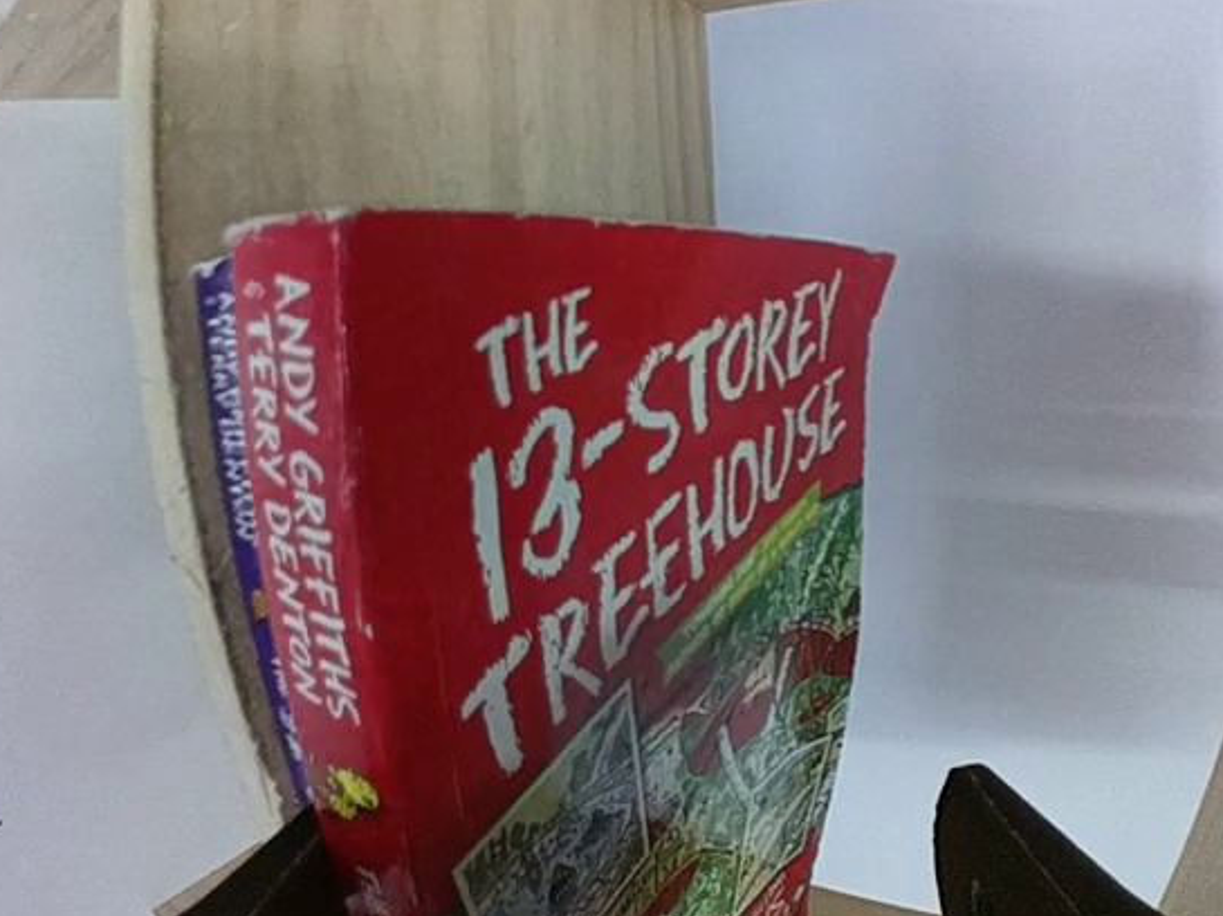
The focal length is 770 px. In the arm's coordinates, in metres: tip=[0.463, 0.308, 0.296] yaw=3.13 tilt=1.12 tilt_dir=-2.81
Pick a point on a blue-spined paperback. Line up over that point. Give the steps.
Blue-spined paperback: at (225, 427)
Spot straight below the gripper: (622, 809)
Offset right in the picture ≈ -0.010 m
Offset up in the picture ≈ 0.050 m
Picture right, in the arm's axes = (cos(yaw), sin(yaw)) = (cos(3.13), sin(3.13)) = (-1.000, 0.012)
Picture up, in the arm's axes = (-sin(yaw), cos(yaw)) = (-0.012, -1.000)
Move = offset right × picture right + offset up × picture up = -0.010 × (-1.000, 0.012) + 0.050 × (-0.012, -1.000) = (0.009, -0.050) m
New position = tip + move = (0.463, 0.308) + (0.009, -0.050) = (0.472, 0.258) m
Distance to move = √(0.009² + (-0.050)²) = 0.051 m
Already lined up (within 0.02 m)? 0.051 ≥ 0.02, so no
